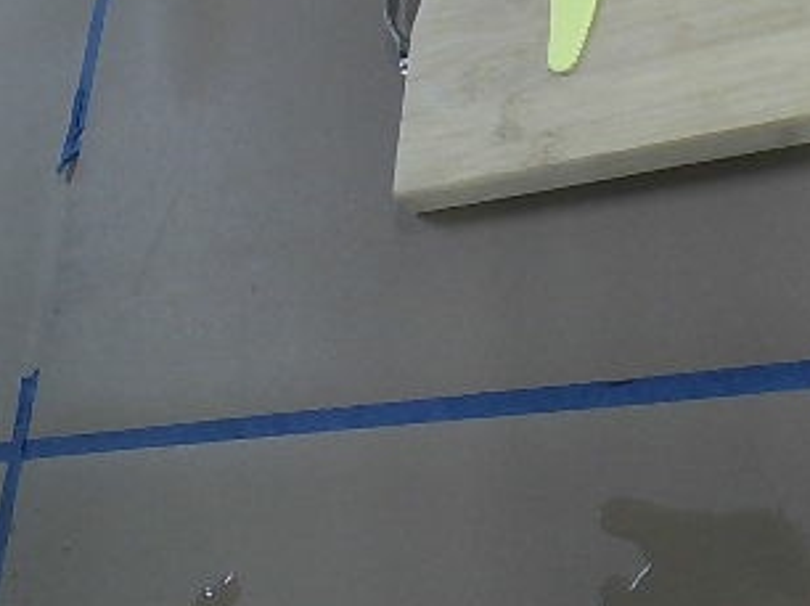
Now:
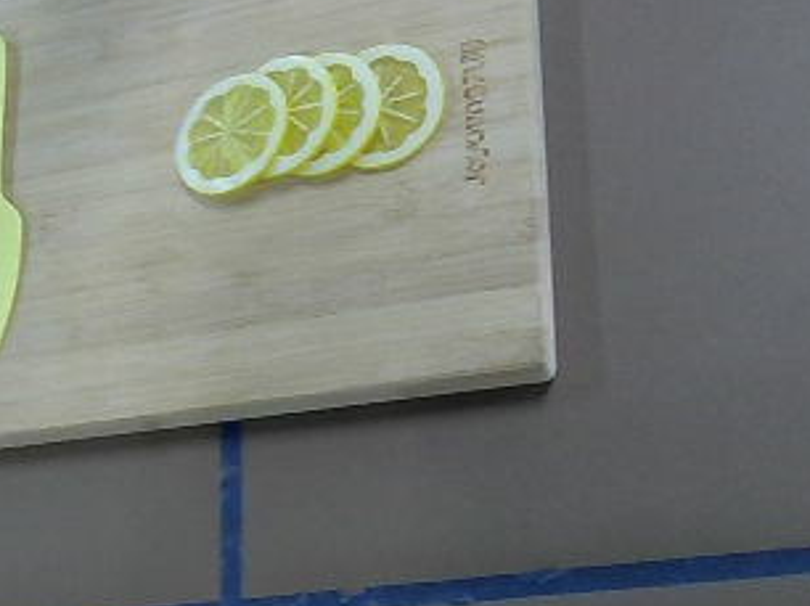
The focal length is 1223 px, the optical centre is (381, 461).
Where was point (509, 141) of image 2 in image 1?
out of view
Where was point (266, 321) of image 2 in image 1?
out of view
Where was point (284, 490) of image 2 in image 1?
out of view
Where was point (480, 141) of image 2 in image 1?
out of view
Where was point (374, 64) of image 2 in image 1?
out of view
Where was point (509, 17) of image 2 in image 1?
out of view
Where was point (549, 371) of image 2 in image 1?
out of view
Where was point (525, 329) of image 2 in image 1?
out of view
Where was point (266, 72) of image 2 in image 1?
out of view
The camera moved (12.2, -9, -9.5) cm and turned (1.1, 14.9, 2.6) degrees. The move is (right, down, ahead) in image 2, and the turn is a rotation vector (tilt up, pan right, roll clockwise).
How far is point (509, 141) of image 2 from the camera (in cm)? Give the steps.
Same point in image 1: out of view, so can't triangulate
Depth by eye: about 50.9 cm
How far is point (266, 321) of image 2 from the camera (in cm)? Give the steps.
Same point in image 1: out of view, so can't triangulate
Depth by eye: about 52.1 cm
